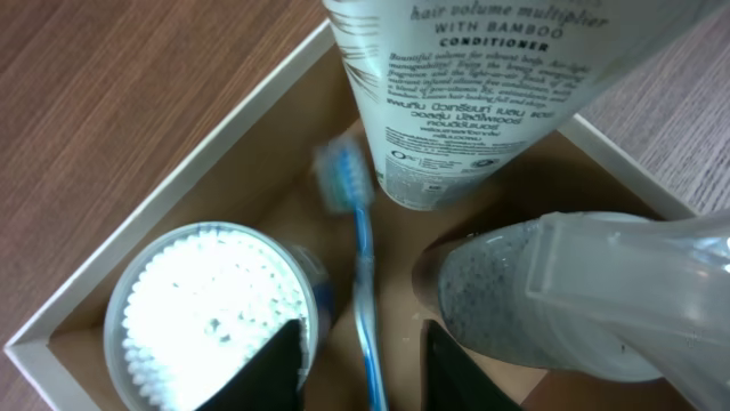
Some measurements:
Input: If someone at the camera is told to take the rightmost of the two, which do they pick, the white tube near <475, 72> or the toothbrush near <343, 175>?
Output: The white tube.
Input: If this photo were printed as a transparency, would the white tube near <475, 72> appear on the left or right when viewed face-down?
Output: Left.
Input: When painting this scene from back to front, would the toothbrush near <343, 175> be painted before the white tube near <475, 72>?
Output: Yes.
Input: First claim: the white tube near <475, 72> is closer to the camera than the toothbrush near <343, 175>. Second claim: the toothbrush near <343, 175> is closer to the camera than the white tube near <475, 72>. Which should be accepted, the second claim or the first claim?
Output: The first claim.
